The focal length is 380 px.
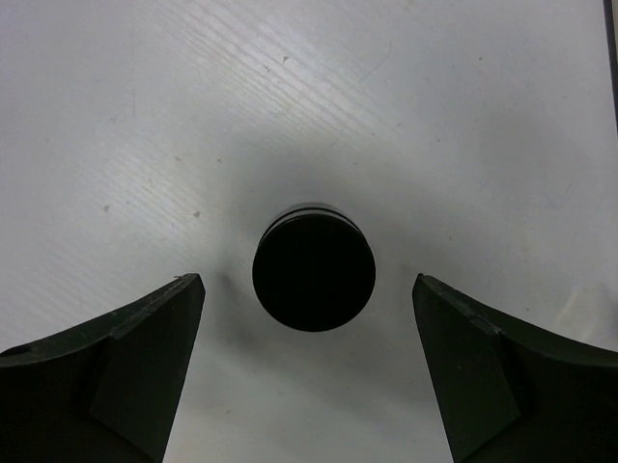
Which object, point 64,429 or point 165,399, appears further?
point 165,399

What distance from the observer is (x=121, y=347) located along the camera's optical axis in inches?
3.42

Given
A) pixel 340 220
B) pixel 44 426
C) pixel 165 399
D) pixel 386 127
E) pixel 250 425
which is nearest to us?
pixel 44 426

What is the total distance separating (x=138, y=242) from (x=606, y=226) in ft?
0.68

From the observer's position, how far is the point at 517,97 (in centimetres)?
15.5

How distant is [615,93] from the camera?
0.509 feet

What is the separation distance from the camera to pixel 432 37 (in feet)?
0.49

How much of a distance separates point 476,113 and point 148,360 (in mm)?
150

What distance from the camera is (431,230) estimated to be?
16.6 cm

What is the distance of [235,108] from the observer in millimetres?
155

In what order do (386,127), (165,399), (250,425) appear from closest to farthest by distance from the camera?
(165,399) < (386,127) < (250,425)

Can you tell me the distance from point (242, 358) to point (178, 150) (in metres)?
0.10

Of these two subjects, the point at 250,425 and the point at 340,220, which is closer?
the point at 340,220

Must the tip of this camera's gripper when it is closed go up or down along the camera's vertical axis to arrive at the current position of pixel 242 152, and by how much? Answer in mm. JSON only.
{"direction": "up", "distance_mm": 53}

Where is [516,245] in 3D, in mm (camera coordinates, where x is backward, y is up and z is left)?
(-167, -7, -93)

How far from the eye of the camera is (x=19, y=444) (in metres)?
0.06

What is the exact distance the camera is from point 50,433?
0.07 meters

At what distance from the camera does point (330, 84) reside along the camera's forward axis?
0.15 m

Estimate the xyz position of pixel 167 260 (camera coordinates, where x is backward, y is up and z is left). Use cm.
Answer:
(-16.7, -1.4, 6.1)

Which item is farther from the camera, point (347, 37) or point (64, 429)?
point (347, 37)

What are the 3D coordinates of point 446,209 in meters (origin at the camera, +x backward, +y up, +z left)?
(-0.164, 0.009, -0.061)

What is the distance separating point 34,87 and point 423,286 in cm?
17.2

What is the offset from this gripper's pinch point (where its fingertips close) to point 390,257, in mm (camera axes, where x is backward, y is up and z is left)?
(-19, 9, -37)

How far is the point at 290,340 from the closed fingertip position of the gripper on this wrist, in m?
0.04

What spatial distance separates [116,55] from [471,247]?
169mm

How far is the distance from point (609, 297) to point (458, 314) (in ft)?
0.39

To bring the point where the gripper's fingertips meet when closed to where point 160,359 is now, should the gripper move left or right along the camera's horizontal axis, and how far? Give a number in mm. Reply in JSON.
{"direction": "left", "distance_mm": 42}
